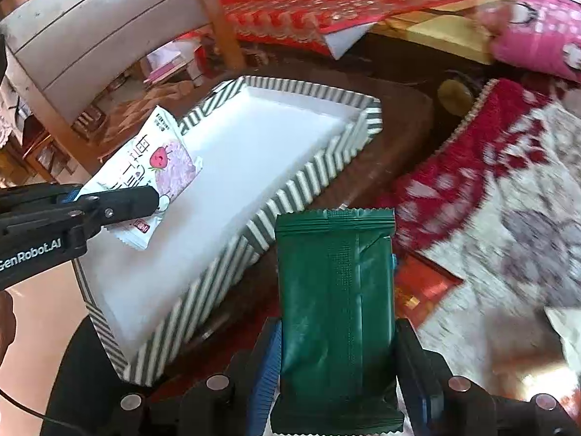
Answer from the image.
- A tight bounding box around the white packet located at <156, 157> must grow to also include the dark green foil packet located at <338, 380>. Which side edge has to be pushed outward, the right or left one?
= right
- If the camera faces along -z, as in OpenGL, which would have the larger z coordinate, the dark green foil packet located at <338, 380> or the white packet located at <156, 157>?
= the dark green foil packet
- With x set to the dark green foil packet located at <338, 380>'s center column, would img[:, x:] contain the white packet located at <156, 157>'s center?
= no
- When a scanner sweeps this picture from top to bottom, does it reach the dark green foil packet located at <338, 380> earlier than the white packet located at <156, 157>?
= no
